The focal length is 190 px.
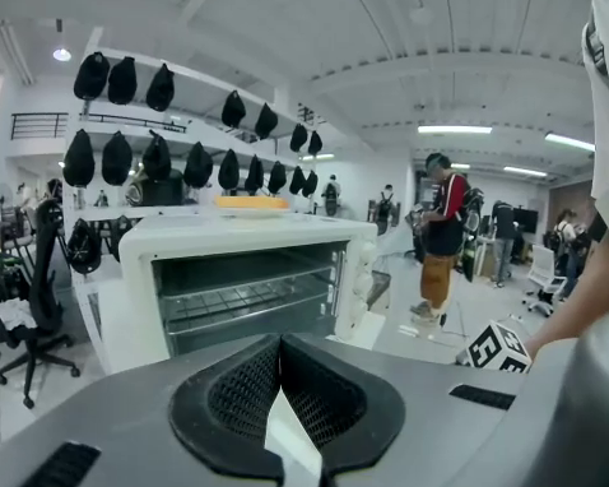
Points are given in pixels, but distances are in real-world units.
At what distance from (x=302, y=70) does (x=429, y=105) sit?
217.6 centimetres

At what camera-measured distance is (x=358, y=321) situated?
1.426ft

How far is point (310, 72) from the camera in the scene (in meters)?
2.141

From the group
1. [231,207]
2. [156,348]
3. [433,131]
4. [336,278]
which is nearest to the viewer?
[156,348]

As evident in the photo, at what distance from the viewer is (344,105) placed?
305.4cm

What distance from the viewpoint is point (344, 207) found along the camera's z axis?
5.290 m

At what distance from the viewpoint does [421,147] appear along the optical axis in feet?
14.884

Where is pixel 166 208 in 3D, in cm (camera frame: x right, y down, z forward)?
(-77.6, -20.0, 90.9)

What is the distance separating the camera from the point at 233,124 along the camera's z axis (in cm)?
111.6

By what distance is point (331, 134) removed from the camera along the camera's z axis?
183.21 inches

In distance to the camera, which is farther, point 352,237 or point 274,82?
point 274,82

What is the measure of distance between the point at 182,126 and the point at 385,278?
26.070ft

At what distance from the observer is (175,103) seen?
43.80 inches

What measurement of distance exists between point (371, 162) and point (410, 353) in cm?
449.3

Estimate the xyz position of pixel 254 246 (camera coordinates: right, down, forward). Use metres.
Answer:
(-0.062, 0.004, 0.232)

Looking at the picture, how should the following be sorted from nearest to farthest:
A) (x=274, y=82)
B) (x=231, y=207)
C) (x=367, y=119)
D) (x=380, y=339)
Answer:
(x=231, y=207)
(x=380, y=339)
(x=274, y=82)
(x=367, y=119)

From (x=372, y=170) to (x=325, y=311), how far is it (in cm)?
506.7

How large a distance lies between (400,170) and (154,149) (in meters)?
5.063

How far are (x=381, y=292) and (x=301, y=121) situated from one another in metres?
1.634

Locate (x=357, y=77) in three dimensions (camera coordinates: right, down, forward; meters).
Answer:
(0.752, -2.115, 2.013)

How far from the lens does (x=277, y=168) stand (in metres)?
1.494

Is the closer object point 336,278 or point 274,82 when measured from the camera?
point 336,278

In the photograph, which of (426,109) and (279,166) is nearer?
(279,166)
